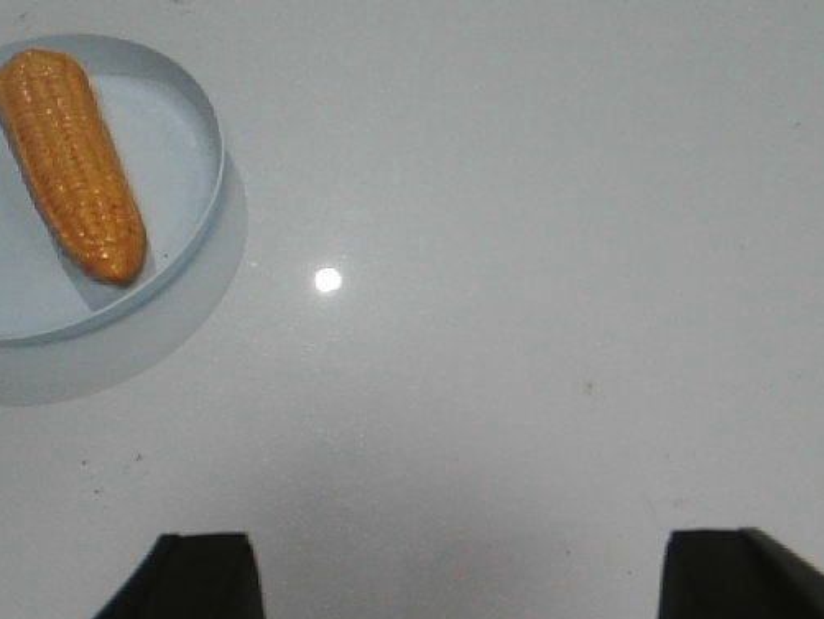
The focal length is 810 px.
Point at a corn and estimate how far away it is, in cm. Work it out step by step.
Location: (53, 124)
Endpoints: (28, 186), (115, 151)
Size in pixels = √((115 − 28)² + (186 − 151)²) = 94 px
True size ≈ 4.2 cm
Distance = focal length × true size / size in pixels = 810 × 4.2 / 94 = 36.2 cm
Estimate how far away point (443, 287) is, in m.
0.388
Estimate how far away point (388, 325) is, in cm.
38.0
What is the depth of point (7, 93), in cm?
38.9
